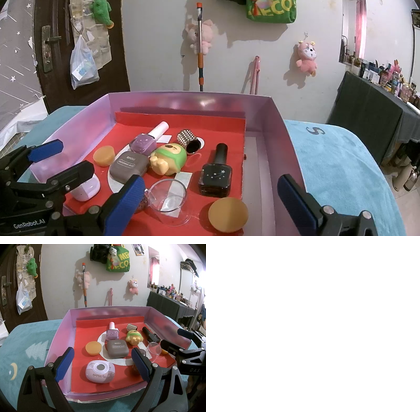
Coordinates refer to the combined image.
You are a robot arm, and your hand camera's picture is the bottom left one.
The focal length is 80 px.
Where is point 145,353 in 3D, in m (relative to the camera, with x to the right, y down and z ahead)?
(0.096, 0.060, 0.149)

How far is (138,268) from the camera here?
931 mm

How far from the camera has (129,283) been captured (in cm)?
107.1

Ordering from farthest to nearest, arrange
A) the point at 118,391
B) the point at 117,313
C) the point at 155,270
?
the point at 155,270, the point at 117,313, the point at 118,391

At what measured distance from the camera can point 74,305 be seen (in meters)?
1.13

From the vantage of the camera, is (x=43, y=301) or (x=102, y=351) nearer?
(x=102, y=351)

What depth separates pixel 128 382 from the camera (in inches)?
4.59

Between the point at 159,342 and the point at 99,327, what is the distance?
19.4 cm

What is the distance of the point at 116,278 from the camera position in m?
1.00

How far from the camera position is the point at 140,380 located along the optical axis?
0.12m

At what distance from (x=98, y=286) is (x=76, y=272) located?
0.39m

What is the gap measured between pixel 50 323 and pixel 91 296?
2.985 ft

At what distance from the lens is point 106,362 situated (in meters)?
0.13

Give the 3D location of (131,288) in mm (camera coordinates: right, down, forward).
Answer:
(449, -568, 1048)

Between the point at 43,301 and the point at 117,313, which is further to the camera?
the point at 43,301

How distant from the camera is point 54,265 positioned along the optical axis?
71.1 cm

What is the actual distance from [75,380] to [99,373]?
0.05m

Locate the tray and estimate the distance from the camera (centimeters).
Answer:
[60, 337], 14.8 centimeters
